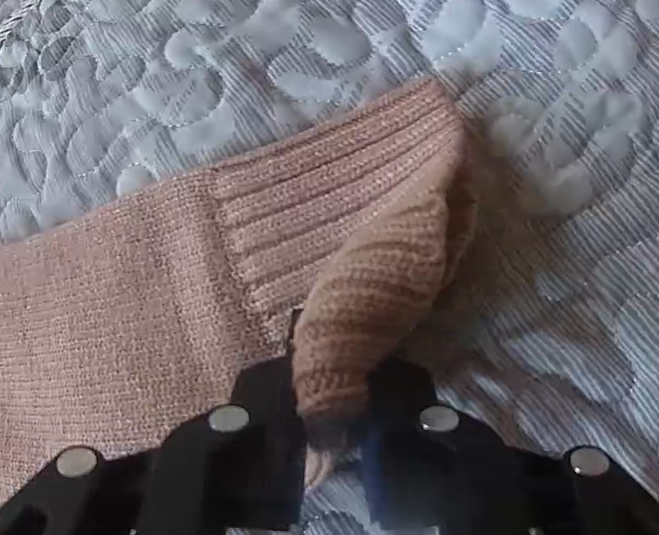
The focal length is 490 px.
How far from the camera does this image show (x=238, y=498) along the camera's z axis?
0.247ft

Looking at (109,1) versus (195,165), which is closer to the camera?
(195,165)

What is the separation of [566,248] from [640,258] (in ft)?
0.066

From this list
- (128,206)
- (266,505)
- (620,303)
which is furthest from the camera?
(128,206)

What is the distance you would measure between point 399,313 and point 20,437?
149 mm

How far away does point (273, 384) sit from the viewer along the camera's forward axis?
0.316 feet

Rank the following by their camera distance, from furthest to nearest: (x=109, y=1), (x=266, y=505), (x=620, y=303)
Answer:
1. (x=109, y=1)
2. (x=620, y=303)
3. (x=266, y=505)

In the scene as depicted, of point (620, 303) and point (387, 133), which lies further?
point (387, 133)

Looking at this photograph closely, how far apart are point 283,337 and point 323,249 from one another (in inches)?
0.99

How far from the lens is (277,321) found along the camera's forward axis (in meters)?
0.127

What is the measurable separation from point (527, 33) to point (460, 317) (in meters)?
0.082

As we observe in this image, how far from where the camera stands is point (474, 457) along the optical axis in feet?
0.239

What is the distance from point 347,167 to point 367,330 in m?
0.050

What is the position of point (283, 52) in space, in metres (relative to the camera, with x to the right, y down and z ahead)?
(-0.015, -0.068, 0.146)

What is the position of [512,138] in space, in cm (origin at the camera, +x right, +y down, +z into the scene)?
(4.9, -3.3, 12.1)

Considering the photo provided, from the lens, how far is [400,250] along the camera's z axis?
0.335 ft

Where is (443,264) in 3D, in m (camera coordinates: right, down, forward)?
(0.025, 0.000, 0.106)

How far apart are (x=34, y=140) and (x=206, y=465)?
164 mm

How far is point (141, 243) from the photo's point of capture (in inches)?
5.72

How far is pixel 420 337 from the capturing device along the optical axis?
121mm

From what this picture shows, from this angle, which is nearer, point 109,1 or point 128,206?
point 128,206

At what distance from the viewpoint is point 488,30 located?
12.5 centimetres

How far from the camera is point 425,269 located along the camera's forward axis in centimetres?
10.2
